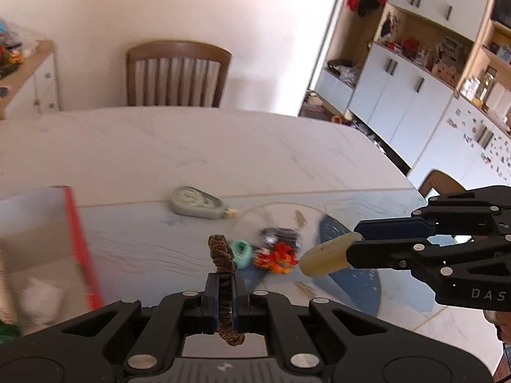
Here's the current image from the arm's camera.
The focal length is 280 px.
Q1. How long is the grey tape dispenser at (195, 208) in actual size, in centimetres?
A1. I make the grey tape dispenser at (195, 208) about 8.8 cm.

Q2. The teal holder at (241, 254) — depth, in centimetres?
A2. Around 33.0 cm.

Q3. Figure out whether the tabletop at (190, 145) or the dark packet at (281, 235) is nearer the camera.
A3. I'd say the dark packet.

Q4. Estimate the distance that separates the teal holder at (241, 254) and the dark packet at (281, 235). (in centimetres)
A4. Looks like 6.0 cm.

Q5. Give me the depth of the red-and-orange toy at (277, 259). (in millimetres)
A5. Depth: 332 mm.

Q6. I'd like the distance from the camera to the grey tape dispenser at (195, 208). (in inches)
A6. 14.8 in or so.

